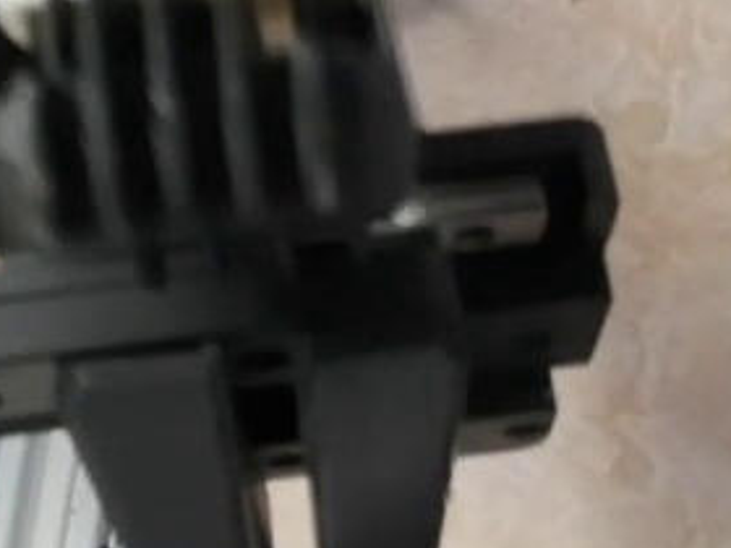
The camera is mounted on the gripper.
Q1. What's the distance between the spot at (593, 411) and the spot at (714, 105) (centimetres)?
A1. Close to 14.2 cm.

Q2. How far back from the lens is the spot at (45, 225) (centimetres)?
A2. Around 9.5 cm.

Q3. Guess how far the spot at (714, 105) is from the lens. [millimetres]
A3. It's about 499 mm away.

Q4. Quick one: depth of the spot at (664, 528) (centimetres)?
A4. 40.0 cm.

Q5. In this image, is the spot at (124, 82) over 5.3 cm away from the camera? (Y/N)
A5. Y

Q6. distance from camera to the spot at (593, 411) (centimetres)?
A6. Approximately 42.8 cm.

